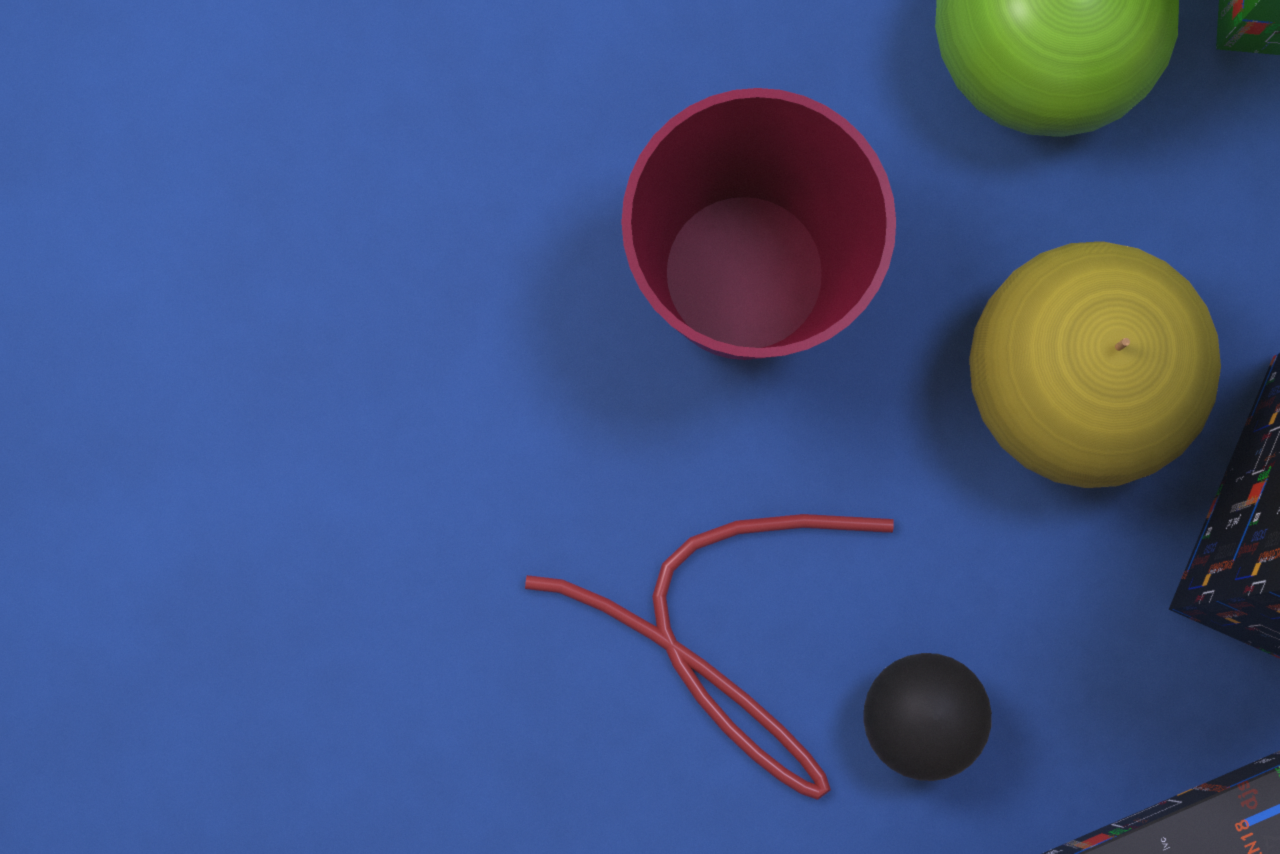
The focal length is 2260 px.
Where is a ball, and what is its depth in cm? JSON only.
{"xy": [927, 716], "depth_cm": 74.0}
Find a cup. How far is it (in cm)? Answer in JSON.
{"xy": [758, 223], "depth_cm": 79.9}
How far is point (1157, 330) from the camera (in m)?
0.724
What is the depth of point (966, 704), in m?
0.744
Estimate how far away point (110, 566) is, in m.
0.786
